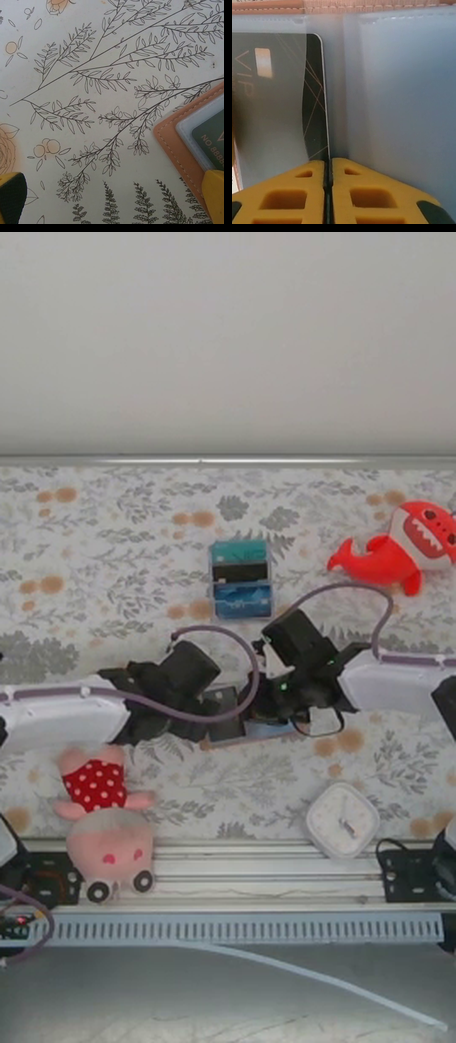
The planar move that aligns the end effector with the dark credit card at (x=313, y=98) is 0.5 cm to the left and 2.4 cm up.
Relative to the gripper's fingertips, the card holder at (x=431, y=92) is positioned 2.8 cm to the right, 3.8 cm up and 0.8 cm back.
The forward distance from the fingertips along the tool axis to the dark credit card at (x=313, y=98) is 1.1 cm.
